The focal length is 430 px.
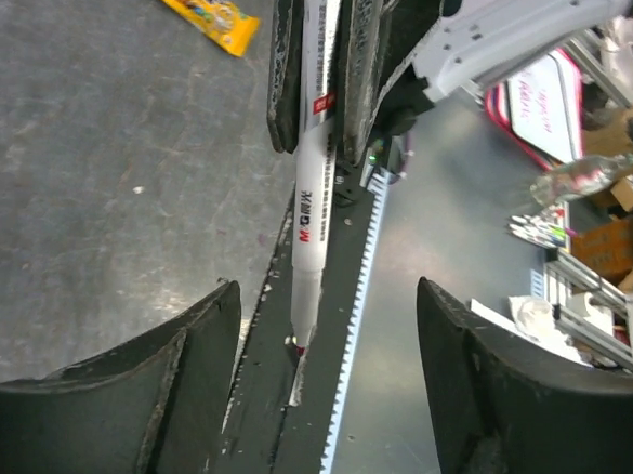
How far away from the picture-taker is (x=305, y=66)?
0.102 m

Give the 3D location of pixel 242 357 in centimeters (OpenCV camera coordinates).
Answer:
(-7.2, 11.8, 42.0)

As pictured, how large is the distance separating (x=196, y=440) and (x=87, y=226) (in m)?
0.329

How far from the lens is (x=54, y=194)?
37.0cm

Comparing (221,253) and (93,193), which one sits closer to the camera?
(93,193)

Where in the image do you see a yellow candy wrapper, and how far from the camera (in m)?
[197, 12], 0.482 m

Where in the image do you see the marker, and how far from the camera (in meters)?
[312, 189], 0.110 meters

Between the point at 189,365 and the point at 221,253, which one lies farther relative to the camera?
the point at 221,253

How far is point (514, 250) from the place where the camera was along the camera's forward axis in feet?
2.355

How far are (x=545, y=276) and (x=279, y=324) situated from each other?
0.547m

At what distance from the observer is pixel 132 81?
1.427 ft

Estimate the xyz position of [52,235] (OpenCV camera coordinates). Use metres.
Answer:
(-0.221, -0.001, 0.361)

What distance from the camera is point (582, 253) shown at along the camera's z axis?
92.47 inches

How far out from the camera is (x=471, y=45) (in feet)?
1.365

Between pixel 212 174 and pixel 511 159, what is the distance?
59.9 cm

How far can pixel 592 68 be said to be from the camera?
1.128 meters

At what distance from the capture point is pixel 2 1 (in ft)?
1.281

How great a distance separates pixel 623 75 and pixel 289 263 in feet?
4.108

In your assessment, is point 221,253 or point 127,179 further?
point 221,253
